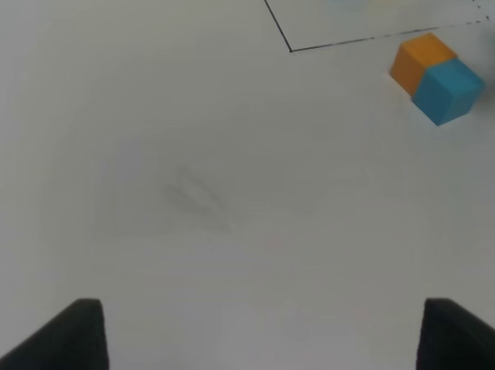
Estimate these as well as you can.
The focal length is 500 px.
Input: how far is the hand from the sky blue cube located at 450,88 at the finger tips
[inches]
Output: 15.1 inches.
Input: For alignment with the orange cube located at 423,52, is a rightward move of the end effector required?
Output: Yes.
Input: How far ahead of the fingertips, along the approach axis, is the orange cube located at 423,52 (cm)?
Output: 38.5 centimetres.
